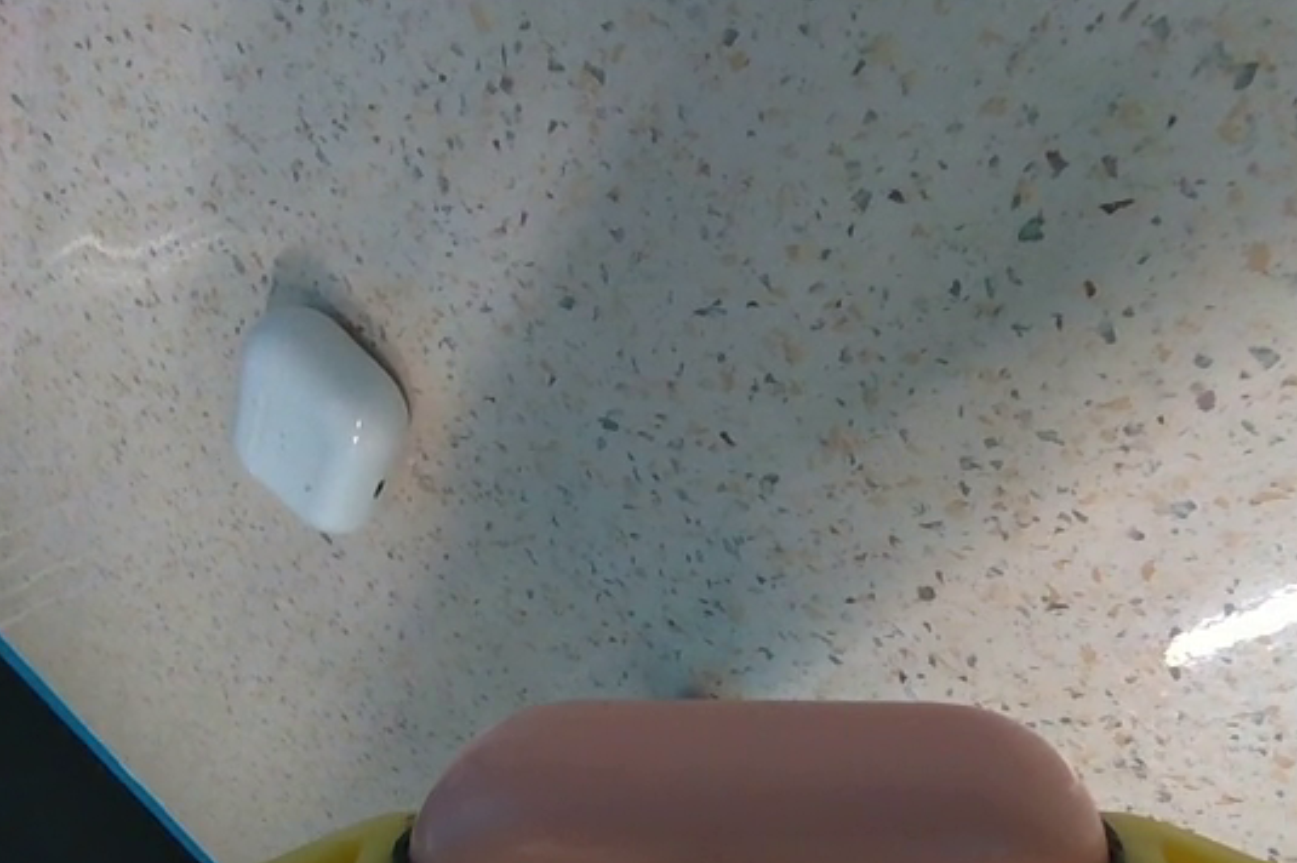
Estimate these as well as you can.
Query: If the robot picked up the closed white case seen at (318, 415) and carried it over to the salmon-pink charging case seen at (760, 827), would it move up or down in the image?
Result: Down
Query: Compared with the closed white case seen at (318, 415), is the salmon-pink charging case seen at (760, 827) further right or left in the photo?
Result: Right
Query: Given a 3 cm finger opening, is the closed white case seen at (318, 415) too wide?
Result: Yes
